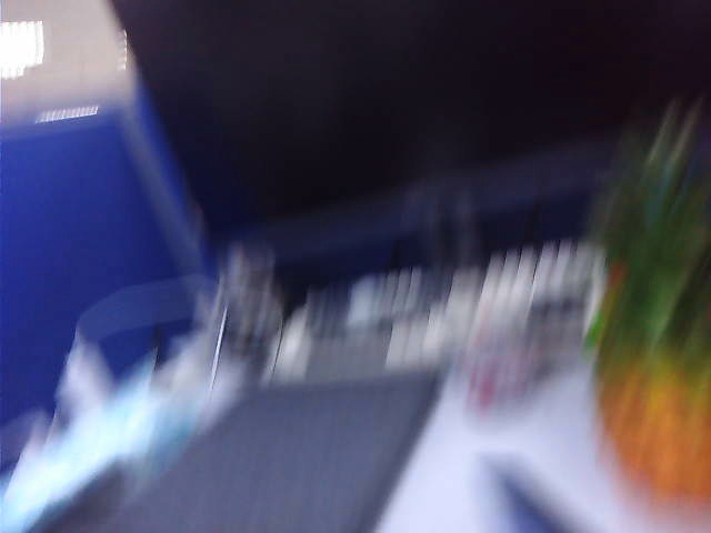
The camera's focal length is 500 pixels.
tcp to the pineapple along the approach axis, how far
18.3 centimeters
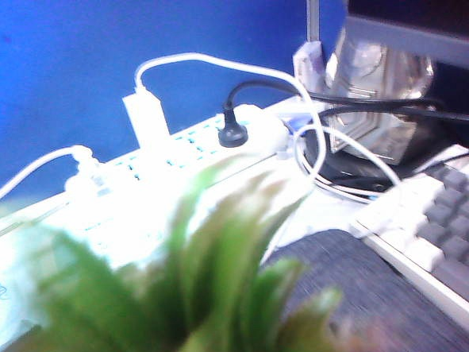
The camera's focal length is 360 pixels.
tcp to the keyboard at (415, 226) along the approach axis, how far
18.2 centimeters
